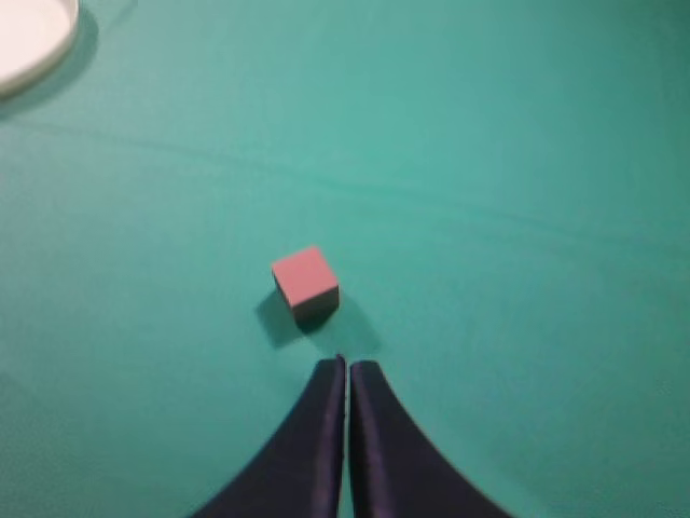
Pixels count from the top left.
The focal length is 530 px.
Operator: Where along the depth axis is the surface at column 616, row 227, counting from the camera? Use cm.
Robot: Approximately 34.0 centimeters.
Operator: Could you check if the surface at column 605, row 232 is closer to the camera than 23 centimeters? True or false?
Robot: False.
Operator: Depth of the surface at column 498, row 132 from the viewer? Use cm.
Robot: Maybe 37.8 centimeters.
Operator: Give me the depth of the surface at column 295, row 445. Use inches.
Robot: It's about 3.1 inches away.
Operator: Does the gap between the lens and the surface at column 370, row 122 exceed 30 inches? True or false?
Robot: False.
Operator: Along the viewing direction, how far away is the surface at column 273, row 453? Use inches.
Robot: Roughly 3.1 inches from the viewpoint.
